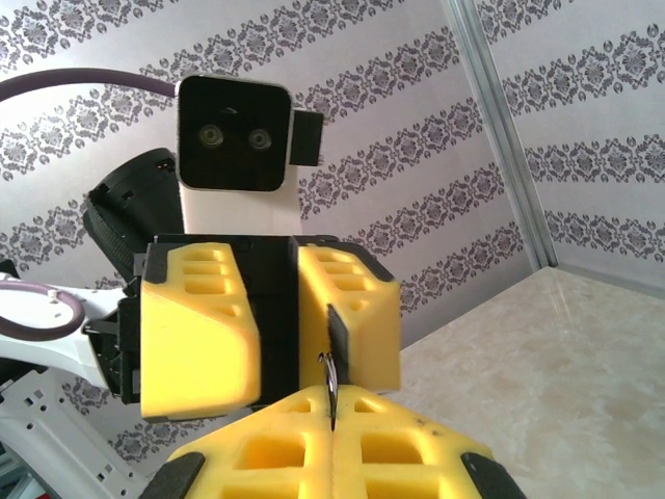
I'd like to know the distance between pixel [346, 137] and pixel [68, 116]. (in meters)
0.455 meters.
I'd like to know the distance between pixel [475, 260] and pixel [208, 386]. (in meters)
0.824 meters.
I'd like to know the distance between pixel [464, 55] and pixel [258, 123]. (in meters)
0.728 meters.
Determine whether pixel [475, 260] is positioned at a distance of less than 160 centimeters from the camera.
Yes.
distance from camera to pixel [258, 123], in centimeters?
16.1 centimeters.
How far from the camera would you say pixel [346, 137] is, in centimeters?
74.3 centimeters.
